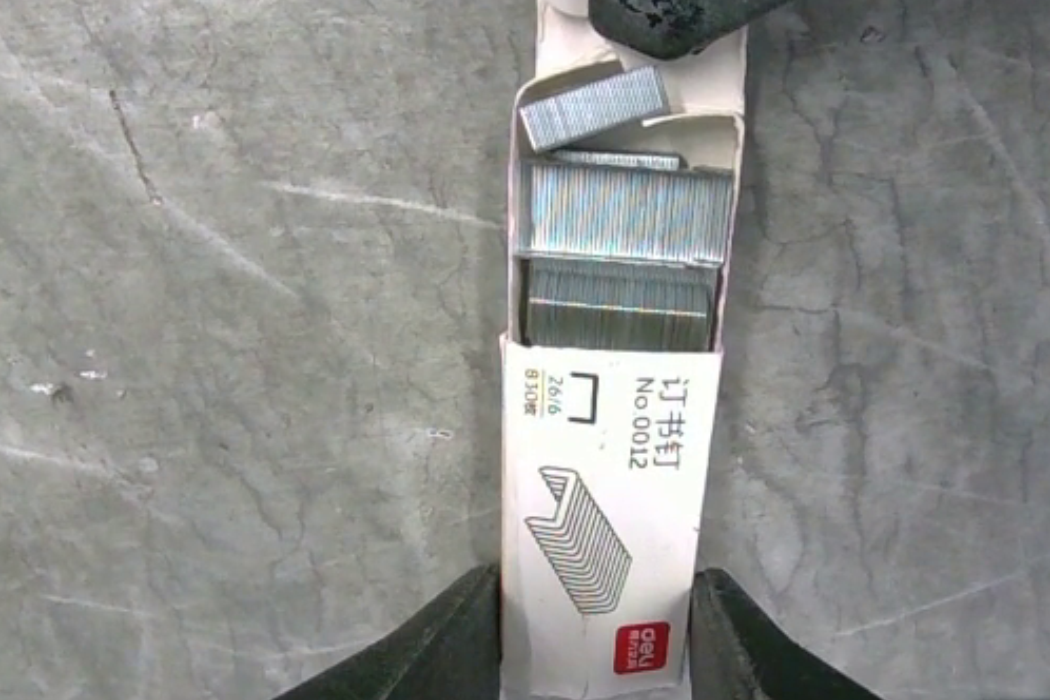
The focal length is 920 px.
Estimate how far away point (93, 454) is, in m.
0.138
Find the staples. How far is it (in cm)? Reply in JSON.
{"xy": [627, 218], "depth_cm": 11.9}
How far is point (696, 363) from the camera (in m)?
0.126
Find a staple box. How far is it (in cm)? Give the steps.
Pixel: (604, 504)
Endpoints: (577, 699), (635, 40)
Apparent size = sqrt((635 - 577)**2 + (699 - 40)**2) = 662 px
True size ~ 9.5 cm
Distance from the camera = focal length * true size / apparent size = 920 * 9.5 / 662 = 13.2 cm
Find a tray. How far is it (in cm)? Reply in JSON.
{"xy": [734, 157], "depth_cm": 11.9}
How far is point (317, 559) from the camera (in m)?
0.149
